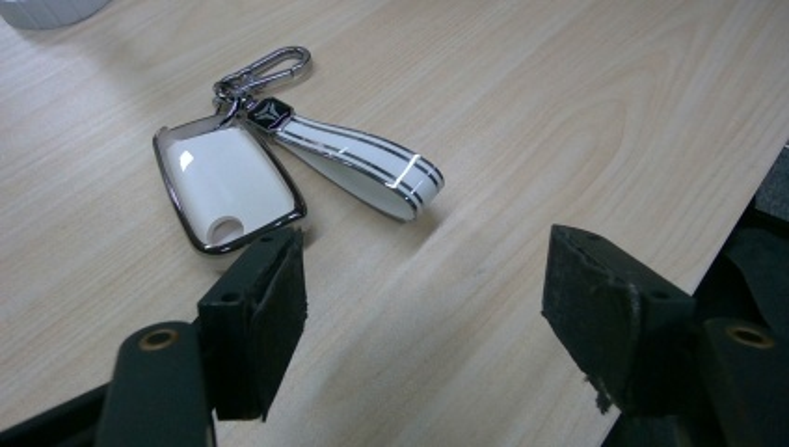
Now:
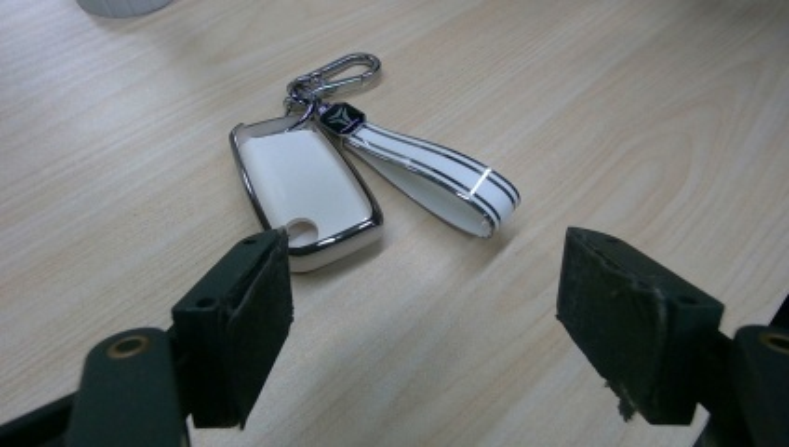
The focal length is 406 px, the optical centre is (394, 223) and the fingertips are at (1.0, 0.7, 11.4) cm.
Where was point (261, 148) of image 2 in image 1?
[187, 150]
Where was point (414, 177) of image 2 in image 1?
[343, 168]
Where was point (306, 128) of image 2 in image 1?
[233, 126]
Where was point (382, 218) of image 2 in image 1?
[307, 210]
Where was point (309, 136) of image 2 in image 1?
[237, 134]
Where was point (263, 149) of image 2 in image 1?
[189, 151]
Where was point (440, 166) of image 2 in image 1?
[367, 156]
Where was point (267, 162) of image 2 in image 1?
[193, 164]
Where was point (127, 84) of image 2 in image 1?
[55, 96]
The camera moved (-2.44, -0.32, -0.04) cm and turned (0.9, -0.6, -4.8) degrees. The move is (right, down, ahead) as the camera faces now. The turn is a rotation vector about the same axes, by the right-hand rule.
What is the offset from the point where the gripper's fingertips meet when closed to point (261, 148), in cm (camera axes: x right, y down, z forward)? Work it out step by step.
Match in image 1: (187, 150)
Lens distortion: small
With the camera's turn undone = (187, 150) rotated by (-0.9, 0.6, 4.8) degrees = (199, 140)
Disparity in x = 199 - 261 = -62 px
Pixels from centre = 199 - 394 = -195 px
Depth = (focal length * move right - pixels from centre * move ahead) / disparity = (406 * (-2.44) - (-195) * (-0.04)) / (-62) = (-990.64 - 7.8) / (-62) = -998.44 / (-62) = 16.1 cm
Right of the camera = (x - centre x) * depth / focal length = (261 - 394) * 16.1 / 406 = -5.3 cm
Down from the camera = (y - centre y) * depth / focal length = (148 - 223) * 16.1 / 406 = -3.0 cm
From the fingertips = (right, down, depth) - fingertips = (-5.3, -3.0, 16.1) - (1.0, 0.7, 11.4) = (-6.3, -3.7, 4.7) cm
Between the fingers? no
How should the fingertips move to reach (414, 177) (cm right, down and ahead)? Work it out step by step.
Match in image 1: (343, 168)
Lens distortion: small
With the camera's turn undone = (343, 168) rotated by (-0.9, 0.6, 4.8) degrees = (352, 171)
Disparity in x = 352 - 414 = -62 px
Pixels from centre = 352 - 394 = -42 px
Depth = (focal length * move right - pixels from centre * move ahead) / disparity = (406 * (-2.44) - (-42) * (-0.04)) / (-62) = (-990.64 - 1.68) / (-62) = -992.32 / (-62) = 16.0 cm
Right of the camera = (x - centre x) * depth / focal length = (414 - 394) * 16.0 / 406 = 0.8 cm
Down from the camera = (y - centre y) * depth / focal length = (177 - 223) * 16.0 / 406 = -1.8 cm
From the fingertips = (right, down, depth) - fingertips = (0.8, -1.8, 16.0) - (1.0, 0.7, 11.4) = (-0.2, -2.5, 4.6) cm
Between the fingers? no
